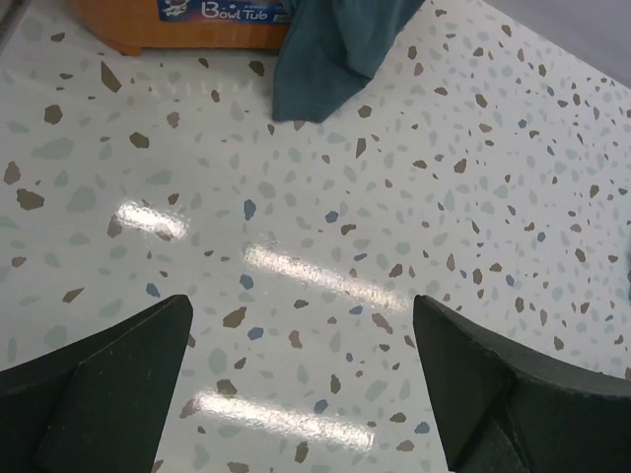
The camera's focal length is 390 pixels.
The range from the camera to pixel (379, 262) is 42.8 cm.
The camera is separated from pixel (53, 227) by 33.6 cm.
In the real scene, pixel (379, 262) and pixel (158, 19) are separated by 31.1 cm, point to point.
